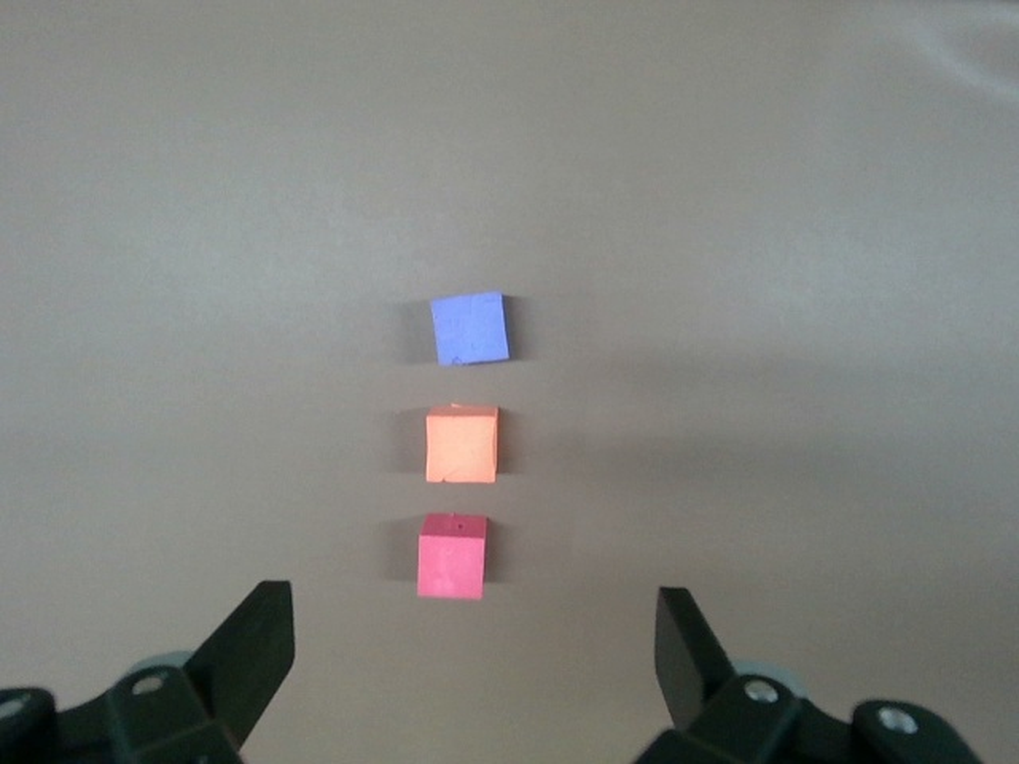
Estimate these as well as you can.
Operator: Let's figure out how wide the pinkish-red cube is. Roughly is fine. Reply in plain English.
Robot: For the pinkish-red cube, the width is 2 inches.
Operator: 3.5 inches wide hole, the purple-blue block seen at x=468, y=319 pass or not
(Y/N)
Robot: Y.
Operator: what depth is the pinkish-red cube at
Roughly is fine. Reply in plain English.
Robot: The estimated depth of the pinkish-red cube from the camera is 22 inches.
Operator: Let me know the depth of the orange block seen at x=462, y=430. Roughly is fine. Reply in plain English.
Robot: The orange block seen at x=462, y=430 has a depth from the camera of 21 inches.
Operator: camera to the purple-blue block seen at x=468, y=319 distance pls
Roughly is fine. Reply in plain English.
Robot: Relative to the camera, the purple-blue block seen at x=468, y=319 sits at a depth of 21 inches.
